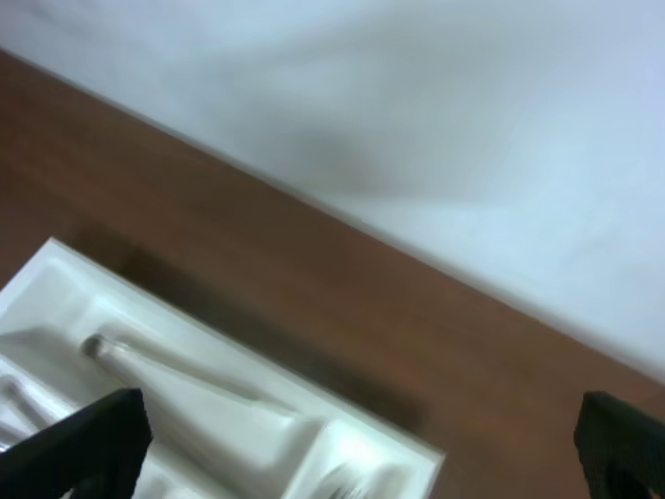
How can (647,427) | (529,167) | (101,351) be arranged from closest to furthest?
(647,427) < (529,167) < (101,351)

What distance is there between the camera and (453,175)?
0.37 metres

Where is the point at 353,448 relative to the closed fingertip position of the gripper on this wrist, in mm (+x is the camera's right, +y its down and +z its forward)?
(13, 130, 277)

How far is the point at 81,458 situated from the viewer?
7.6cm

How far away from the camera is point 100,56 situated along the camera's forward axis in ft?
1.85

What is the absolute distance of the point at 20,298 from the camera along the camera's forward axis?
0.45m

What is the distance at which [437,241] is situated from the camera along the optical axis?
0.47m

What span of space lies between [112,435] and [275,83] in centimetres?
37.4

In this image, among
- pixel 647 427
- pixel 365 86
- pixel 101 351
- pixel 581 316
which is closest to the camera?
pixel 647 427

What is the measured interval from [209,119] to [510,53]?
37.6cm

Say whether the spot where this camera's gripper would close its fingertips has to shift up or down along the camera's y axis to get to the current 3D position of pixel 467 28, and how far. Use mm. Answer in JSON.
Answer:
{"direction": "up", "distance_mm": 166}

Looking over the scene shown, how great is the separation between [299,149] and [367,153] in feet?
0.30

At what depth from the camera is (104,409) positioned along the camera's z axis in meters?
0.08

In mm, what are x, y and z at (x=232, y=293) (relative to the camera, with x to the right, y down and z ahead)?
(-106, 46, 486)

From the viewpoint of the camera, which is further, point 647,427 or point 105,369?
point 105,369

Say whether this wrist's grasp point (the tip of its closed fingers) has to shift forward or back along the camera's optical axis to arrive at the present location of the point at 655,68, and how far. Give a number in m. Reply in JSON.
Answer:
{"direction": "forward", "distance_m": 0.123}

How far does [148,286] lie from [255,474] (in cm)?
22.9

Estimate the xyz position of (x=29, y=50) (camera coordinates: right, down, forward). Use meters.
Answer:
(-0.440, -0.290, 0.672)

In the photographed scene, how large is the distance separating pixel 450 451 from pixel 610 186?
0.847 feet

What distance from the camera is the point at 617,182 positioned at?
0.28 meters

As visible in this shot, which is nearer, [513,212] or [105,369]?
[513,212]

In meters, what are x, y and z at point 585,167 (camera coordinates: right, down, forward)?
(0.169, -0.055, 0.289)

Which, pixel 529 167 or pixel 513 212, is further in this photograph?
pixel 513 212

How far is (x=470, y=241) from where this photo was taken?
43.3 centimetres

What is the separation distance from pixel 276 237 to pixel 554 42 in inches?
13.73

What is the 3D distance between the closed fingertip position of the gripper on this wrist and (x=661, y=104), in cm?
24.6

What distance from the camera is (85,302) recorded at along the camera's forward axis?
0.49 metres
